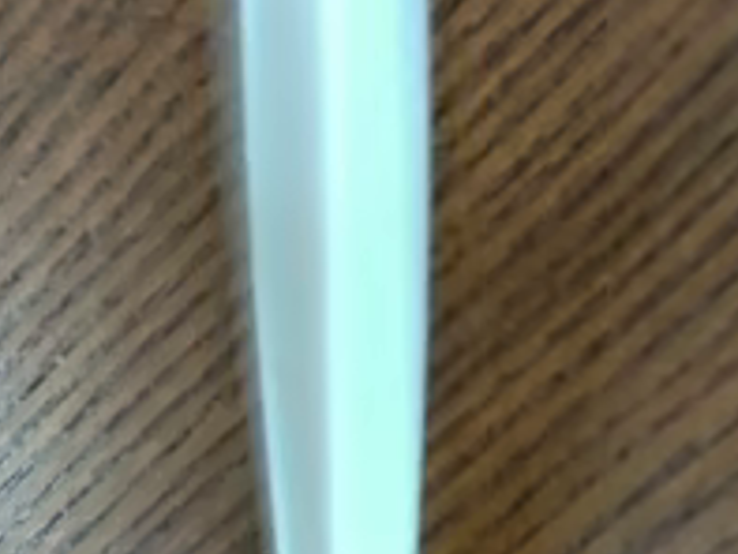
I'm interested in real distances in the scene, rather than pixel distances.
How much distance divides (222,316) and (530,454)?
0.079 feet

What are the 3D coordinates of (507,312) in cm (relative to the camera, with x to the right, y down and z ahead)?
(0.9, 0.3, 8.3)

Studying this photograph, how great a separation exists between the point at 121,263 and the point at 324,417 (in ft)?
0.06

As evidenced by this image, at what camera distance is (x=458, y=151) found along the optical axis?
79 mm

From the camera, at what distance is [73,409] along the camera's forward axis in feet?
0.29

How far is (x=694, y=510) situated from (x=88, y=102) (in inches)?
2.05

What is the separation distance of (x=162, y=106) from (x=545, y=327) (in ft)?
0.10

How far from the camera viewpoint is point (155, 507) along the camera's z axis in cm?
9.0

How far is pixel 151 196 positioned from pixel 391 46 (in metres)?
0.02

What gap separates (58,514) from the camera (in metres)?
0.09

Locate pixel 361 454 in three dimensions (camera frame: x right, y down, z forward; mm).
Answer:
(-1, 12, 84)

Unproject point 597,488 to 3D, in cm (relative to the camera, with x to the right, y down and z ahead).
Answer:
(1.7, 1.5, 8.8)

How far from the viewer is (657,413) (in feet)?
0.28

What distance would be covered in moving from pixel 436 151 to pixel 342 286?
0.01 m

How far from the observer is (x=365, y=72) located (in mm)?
76

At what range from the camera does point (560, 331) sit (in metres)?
0.08

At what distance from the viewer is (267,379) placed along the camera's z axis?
0.08 meters

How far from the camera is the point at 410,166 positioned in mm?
78
